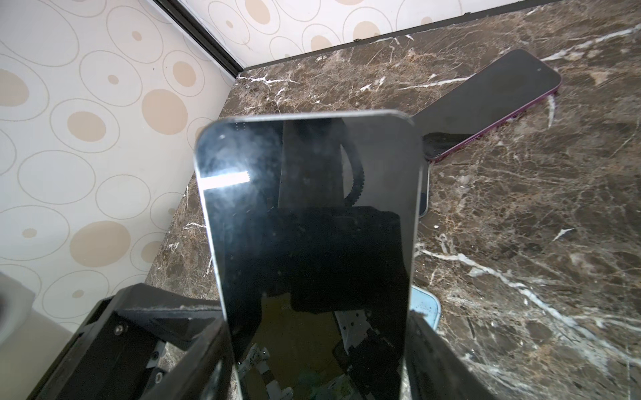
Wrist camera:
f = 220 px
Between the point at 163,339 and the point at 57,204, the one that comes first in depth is the point at 163,339.
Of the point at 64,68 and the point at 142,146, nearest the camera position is the point at 64,68.
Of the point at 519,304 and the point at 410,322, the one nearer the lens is the point at 410,322.
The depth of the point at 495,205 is 234mm.
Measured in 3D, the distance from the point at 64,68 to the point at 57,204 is 257mm.
